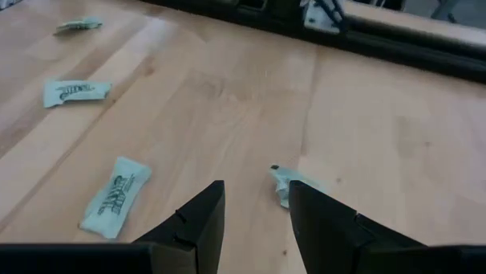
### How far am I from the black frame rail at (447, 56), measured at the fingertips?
395 millimeters

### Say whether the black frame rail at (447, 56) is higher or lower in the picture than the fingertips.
higher

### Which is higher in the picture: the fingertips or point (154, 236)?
the fingertips

